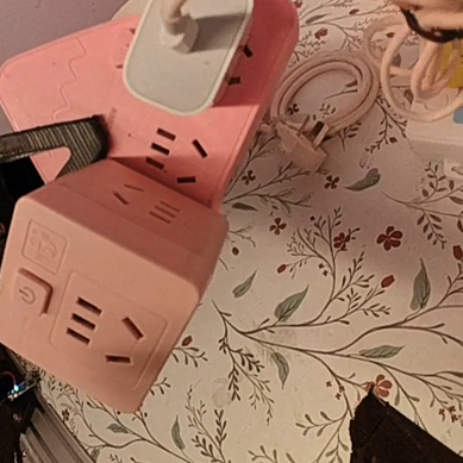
Which half of the picture would contain the socket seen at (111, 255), right or left, after a flip that keeps the top and bottom edges where they are?

right

Would shoving the socket leftward bring it closer to the middle of the picture?

no

If y coordinates were measured upward from the bottom edge of the photo, which of the socket or the plug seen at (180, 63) would have the larger y?

the plug

